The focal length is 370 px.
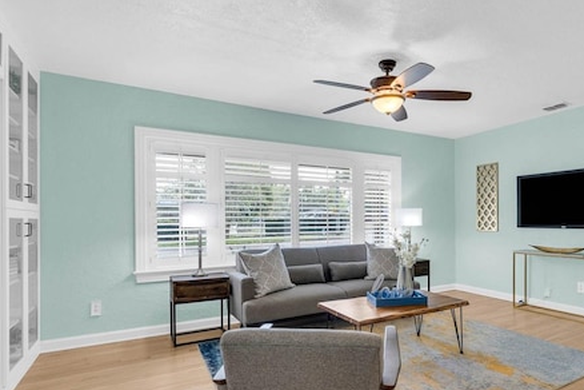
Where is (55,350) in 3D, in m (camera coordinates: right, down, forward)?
(-2.16, 1.45, 3.63)

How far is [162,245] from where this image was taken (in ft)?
13.5

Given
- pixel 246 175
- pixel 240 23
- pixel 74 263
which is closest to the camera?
pixel 240 23

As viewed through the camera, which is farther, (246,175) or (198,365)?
(246,175)

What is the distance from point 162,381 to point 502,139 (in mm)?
5280

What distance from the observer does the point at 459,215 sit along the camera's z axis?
5998mm

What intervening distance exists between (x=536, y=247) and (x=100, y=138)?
5.13 m

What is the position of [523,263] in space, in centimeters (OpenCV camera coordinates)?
(329, 97, 490)

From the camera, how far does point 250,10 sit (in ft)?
8.60

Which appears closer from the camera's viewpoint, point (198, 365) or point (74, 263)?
point (198, 365)

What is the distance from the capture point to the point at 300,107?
4.64m

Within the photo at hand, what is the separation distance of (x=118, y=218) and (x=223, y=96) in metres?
1.68

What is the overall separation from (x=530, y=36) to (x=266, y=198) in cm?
311

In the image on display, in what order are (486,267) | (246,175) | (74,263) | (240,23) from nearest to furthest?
(240,23)
(74,263)
(246,175)
(486,267)

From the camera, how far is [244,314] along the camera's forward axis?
137 inches

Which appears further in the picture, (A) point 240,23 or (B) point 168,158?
(B) point 168,158

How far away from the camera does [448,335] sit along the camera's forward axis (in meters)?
3.51

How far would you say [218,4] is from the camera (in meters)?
2.58

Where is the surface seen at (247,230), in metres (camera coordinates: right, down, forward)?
(-0.51, 0.44, 4.54)

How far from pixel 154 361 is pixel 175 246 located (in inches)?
49.3

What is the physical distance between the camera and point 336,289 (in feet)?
12.7

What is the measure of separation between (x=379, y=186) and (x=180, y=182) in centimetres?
277

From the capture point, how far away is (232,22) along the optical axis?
2791 mm
